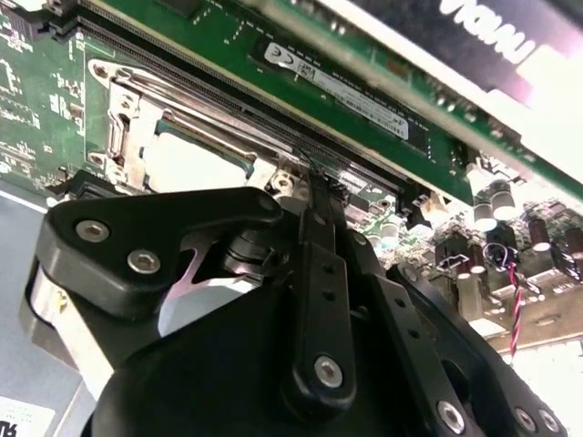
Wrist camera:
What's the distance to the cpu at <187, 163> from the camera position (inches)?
The cpu at <187, 163> sits about 6.1 in away.

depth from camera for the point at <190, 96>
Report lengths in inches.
It's 5.2 in away.

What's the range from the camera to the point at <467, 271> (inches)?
Close to 6.6 in.

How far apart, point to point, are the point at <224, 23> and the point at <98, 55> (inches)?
About 2.5 in.

